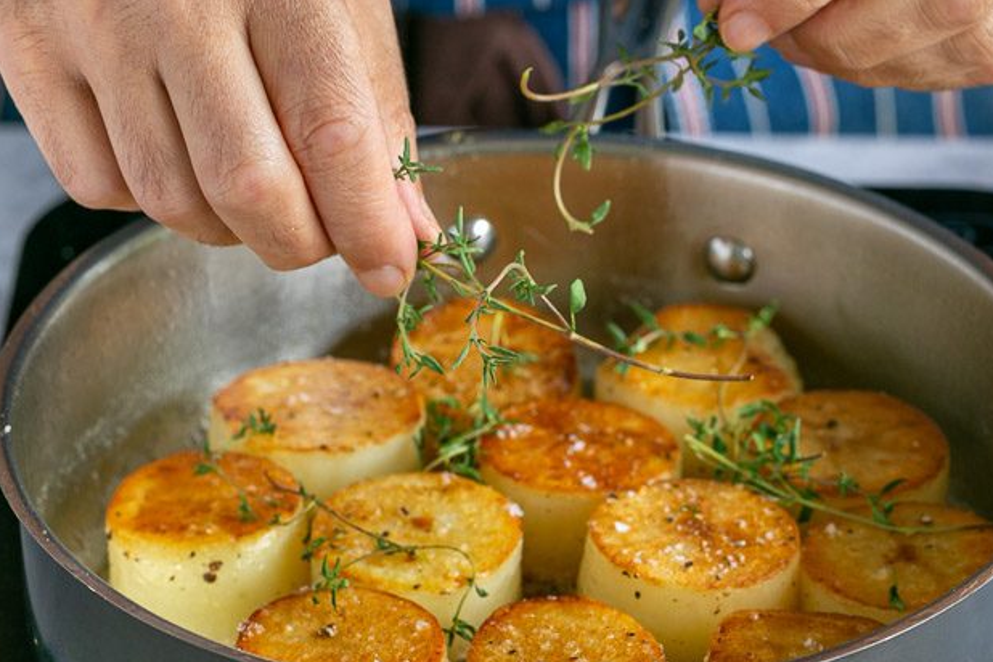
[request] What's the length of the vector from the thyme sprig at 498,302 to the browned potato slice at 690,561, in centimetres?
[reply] Around 8.2 centimetres.
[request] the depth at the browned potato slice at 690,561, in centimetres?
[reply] About 73.1 centimetres.
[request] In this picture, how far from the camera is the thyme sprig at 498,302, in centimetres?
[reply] 70.6 centimetres from the camera.
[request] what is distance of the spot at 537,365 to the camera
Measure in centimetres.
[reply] Depth: 83.5 centimetres.
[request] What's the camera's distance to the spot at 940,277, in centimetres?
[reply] The depth is 79.8 centimetres.
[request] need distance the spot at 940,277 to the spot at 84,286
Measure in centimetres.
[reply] I get 22.5 centimetres.
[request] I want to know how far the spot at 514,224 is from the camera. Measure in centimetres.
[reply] Roughly 85.3 centimetres from the viewpoint.
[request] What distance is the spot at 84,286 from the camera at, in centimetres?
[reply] Looks like 77.3 centimetres.
